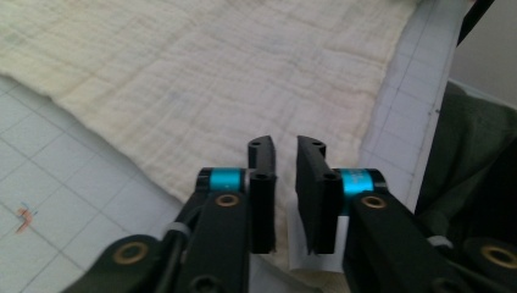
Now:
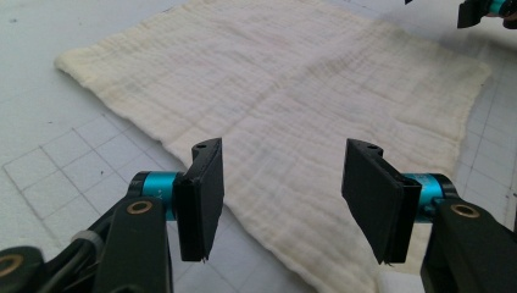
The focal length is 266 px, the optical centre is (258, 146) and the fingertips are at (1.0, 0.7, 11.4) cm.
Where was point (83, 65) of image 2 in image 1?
out of view
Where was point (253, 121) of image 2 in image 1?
[162, 64]
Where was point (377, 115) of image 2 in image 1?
[302, 44]
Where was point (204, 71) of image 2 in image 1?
[107, 14]
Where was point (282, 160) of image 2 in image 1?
[193, 102]
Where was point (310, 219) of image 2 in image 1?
[219, 158]
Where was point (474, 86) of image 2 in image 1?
[409, 5]
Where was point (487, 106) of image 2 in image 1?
[420, 27]
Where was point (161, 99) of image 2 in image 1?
[52, 50]
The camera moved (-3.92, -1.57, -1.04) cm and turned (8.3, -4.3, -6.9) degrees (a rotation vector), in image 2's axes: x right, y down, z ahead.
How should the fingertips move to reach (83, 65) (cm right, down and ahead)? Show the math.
Match in image 1: out of view, so can't triangulate
Depth: about 21.2 cm
Right of the camera: about -14.1 cm
Down from the camera: about -6.5 cm
From the fingertips = (right, down, depth) - fingertips = (-14.1, -6.5, 21.2) - (1.0, 0.7, 11.4) = (-15.1, -7.2, 9.8) cm
Would closing now pinch that exact spot? no
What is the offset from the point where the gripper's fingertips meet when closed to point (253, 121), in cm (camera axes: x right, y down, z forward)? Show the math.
Match in image 1: (162, 64)
Lens distortion: small
Corrected for the turn = (162, 64) rotated by (-8.3, 4.3, 6.9) degrees = (195, 97)
Parallax in x = 195 - 253 = -58 px
Pixels from centre = 195 - 258 = -63 px
Depth = (focal length * move right - pixels from centre * move ahead) / parallax = (266 * (-3.92) - (-63) * (-1.04)) / (-58) = (-1042.72 - 65.52) / (-58) = -1108.24 / (-58) = 19.1 cm
Right of the camera = (x - centre x) * depth / focal length = (253 - 258) * 19.1 / 266 = -0.4 cm
Down from the camera = (y - centre y) * depth / focal length = (121 - 146) * 19.1 / 266 = -1.8 cm
From the fingertips = (right, down, depth) - fingertips = (-0.4, -1.8, 19.1) - (1.0, 0.7, 11.4) = (-1.4, -2.5, 7.7) cm
Would closing now pinch that exact spot? no
